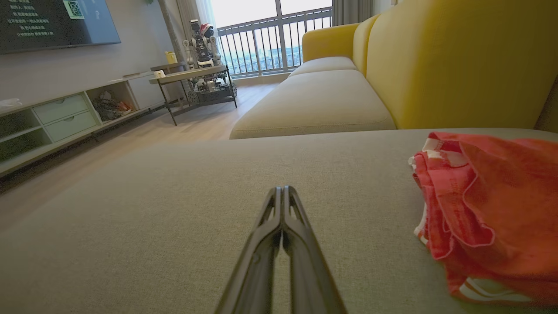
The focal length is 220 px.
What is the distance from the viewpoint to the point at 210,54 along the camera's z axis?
2808 millimetres

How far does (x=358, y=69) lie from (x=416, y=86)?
134.7cm

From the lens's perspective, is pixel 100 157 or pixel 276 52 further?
pixel 276 52

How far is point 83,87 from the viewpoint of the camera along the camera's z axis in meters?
2.165

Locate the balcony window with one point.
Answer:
(270, 39)

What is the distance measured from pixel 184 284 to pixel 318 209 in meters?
0.169

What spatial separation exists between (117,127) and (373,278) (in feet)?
10.331

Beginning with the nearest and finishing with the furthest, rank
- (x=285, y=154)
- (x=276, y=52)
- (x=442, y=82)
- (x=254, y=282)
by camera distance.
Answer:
(x=254, y=282) → (x=285, y=154) → (x=442, y=82) → (x=276, y=52)

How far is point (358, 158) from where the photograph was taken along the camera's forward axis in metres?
0.355

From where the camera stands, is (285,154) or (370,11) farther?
(370,11)

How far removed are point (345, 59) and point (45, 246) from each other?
8.085ft

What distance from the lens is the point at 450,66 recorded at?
491mm

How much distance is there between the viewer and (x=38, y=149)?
62.20 inches

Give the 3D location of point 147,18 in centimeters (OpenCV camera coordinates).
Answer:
(-181.3, -215.4, 285.8)

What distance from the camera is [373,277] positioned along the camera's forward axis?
19.5 cm

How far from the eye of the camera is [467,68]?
0.482 m

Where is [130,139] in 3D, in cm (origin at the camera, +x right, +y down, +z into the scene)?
(-144.7, -34.8, 205.8)

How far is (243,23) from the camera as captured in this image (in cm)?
371.9
